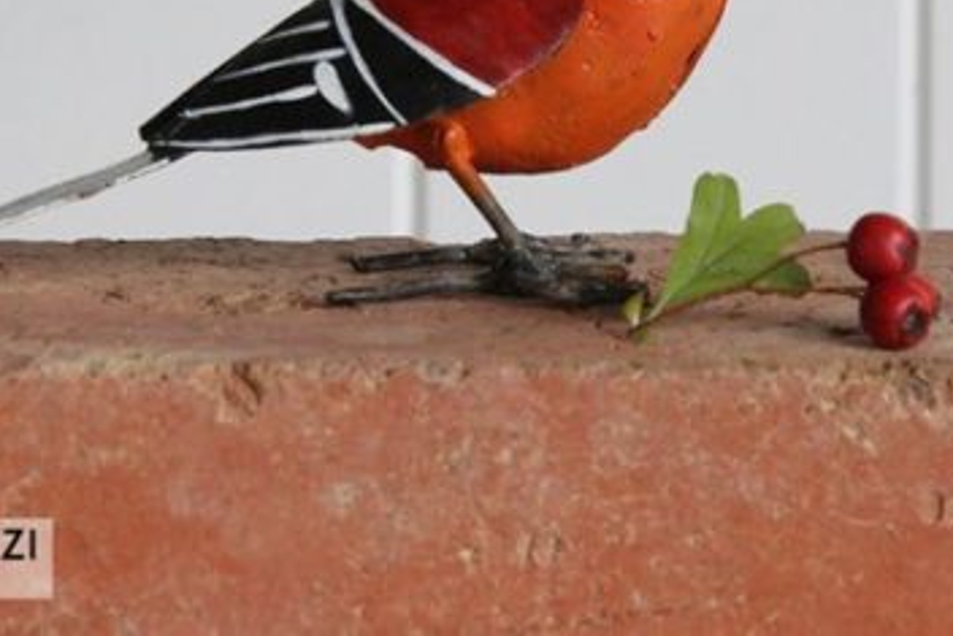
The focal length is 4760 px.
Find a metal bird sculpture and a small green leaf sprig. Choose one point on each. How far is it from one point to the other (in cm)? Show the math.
Metal bird sculpture: at (485, 52), depth ≈ 69.8 cm
Small green leaf sprig: at (783, 266), depth ≈ 68.6 cm
Difference in the image plane ≈ 5.2 cm
Depth difference = 69.8 - 68.6 = 1.2 cm
Total distance = √(difference in the image plane² + depth difference²) = √(5.2² + 1.2²) = 5.3 cm
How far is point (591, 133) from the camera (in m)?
0.707
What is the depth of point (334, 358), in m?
0.669
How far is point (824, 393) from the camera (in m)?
0.663
